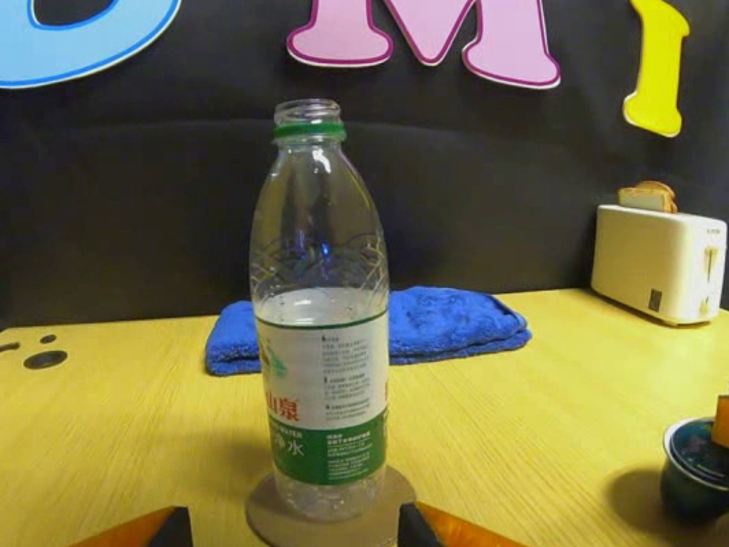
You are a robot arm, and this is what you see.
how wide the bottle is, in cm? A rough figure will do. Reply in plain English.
3 cm
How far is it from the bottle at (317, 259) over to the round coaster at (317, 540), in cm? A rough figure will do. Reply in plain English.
Just about 8 cm.
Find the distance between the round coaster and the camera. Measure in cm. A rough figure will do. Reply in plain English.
About 11 cm from the camera.
